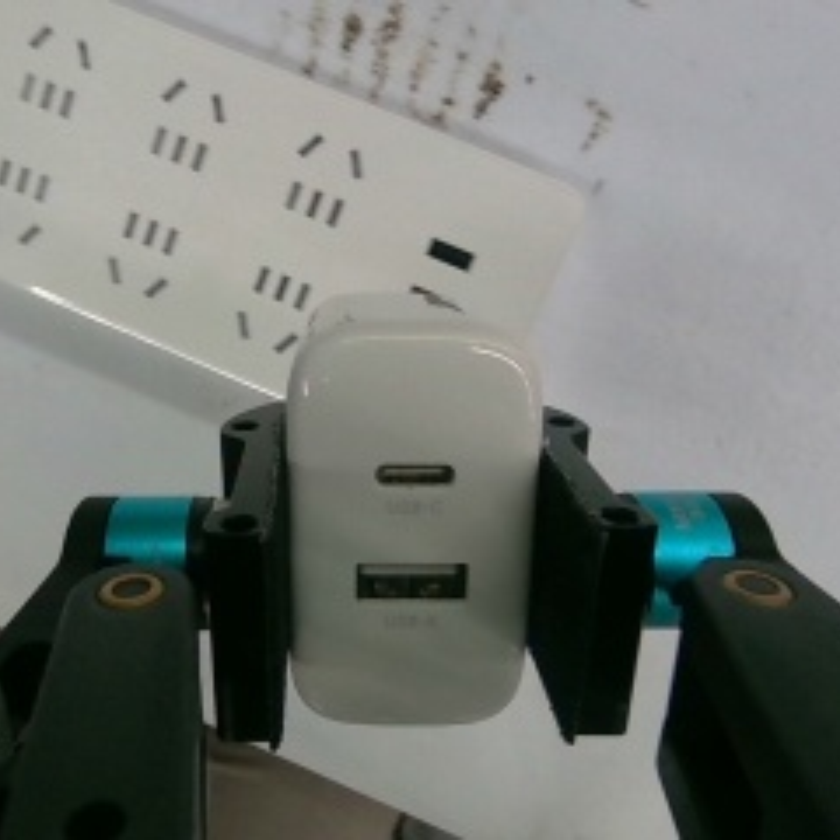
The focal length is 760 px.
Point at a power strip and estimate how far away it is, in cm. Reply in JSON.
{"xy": [134, 169], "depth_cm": 21.8}
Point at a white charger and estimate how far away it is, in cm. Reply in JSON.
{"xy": [414, 386], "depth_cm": 8.8}
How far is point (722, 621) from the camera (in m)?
0.066
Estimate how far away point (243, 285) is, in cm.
22.0
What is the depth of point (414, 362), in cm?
8.8
